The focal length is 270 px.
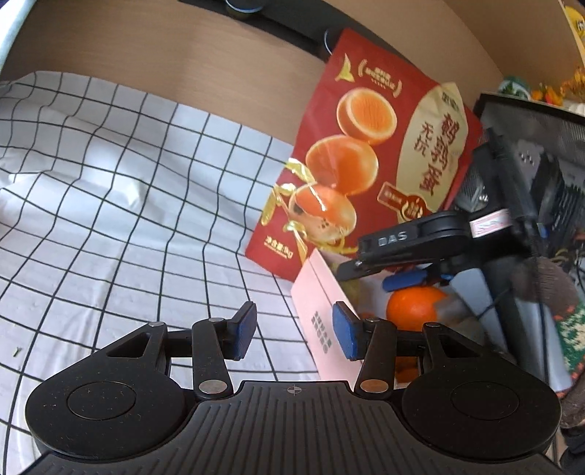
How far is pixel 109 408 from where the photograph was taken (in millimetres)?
44

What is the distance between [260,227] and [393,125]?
22.0cm

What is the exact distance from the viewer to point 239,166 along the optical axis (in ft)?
1.22

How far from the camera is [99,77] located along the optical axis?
249mm

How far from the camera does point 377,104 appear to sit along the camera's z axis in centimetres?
30.0

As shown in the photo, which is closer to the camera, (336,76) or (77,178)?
(77,178)

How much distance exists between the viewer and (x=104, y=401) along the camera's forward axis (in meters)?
0.05

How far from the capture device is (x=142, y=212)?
0.899 ft

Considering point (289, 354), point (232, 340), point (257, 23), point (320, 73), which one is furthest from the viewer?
point (320, 73)

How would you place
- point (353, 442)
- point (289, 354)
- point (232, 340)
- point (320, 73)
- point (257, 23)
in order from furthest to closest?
point (320, 73), point (257, 23), point (289, 354), point (232, 340), point (353, 442)

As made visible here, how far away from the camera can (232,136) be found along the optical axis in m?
0.35

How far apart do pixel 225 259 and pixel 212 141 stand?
6.30 inches

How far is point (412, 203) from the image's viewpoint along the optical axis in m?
0.34

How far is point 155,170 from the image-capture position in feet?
0.96

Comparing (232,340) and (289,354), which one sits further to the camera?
(289,354)

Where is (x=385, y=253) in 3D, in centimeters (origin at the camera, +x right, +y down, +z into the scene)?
(6.8, 0.9, 19.1)

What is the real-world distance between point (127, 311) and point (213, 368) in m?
0.17

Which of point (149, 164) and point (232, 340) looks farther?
point (149, 164)

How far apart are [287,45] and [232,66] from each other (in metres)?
0.09

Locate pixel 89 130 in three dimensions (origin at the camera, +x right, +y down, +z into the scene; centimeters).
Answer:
(-24.5, -13.3, 24.1)

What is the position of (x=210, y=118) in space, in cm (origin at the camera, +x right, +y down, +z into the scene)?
(-11.1, -16.4, 32.9)

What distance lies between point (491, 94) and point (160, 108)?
1.764 feet

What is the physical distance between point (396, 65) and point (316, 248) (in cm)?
27.0
